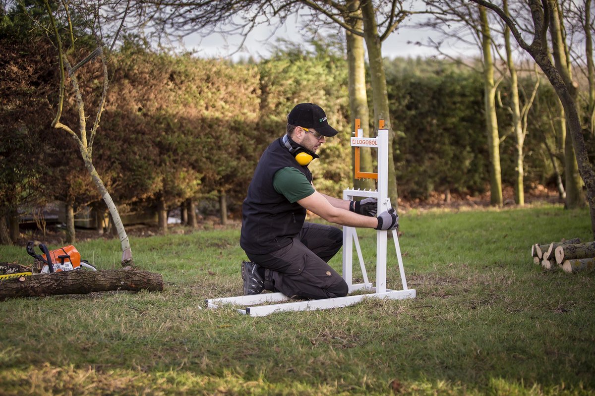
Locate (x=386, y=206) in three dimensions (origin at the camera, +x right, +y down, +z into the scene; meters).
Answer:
(0.81, 0.08, 5.04)

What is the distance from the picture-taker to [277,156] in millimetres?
4797

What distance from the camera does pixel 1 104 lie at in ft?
24.5

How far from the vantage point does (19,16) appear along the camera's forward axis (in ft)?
23.7

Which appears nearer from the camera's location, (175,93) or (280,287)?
(280,287)

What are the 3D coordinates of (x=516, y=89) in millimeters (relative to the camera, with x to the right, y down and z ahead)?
(5400, -2667, 13719)

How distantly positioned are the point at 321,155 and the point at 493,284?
7559 mm

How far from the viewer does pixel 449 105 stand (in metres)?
15.1

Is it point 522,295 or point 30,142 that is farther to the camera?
point 30,142

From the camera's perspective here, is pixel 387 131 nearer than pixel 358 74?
Yes

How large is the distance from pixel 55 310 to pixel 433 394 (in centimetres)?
304

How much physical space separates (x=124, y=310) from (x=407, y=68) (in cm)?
1539

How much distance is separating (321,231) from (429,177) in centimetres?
1006

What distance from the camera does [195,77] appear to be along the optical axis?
1026 centimetres

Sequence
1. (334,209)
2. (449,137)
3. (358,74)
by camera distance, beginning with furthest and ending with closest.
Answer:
(449,137)
(358,74)
(334,209)

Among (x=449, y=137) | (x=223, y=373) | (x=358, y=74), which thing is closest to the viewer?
(x=223, y=373)

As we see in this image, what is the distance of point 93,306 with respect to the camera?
4559mm

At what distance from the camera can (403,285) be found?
5.20m

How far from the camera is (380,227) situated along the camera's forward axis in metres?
4.83

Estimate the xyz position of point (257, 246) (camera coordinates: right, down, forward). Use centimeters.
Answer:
(-35, 42, 484)

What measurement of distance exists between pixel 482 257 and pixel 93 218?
7.03 m

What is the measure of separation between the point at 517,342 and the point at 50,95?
6.99m

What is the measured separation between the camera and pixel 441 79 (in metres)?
15.2
